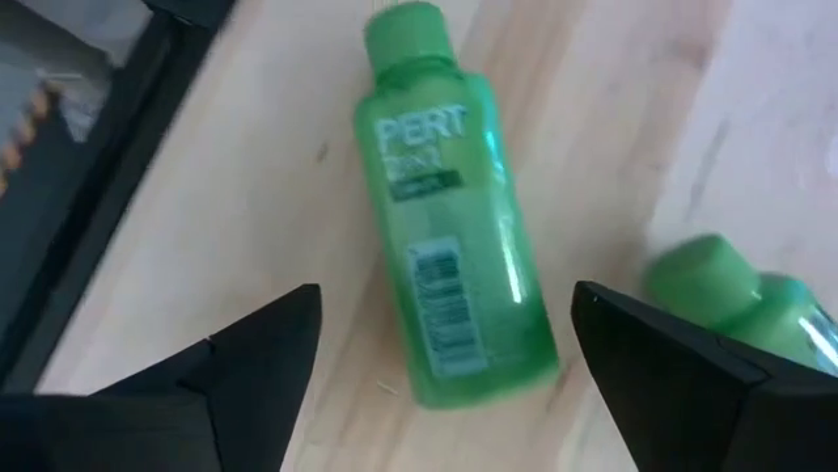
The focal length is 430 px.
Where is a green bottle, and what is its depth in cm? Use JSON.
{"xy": [475, 323], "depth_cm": 9.6}
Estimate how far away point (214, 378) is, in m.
0.06
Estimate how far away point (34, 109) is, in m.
0.12
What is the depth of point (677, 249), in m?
0.11
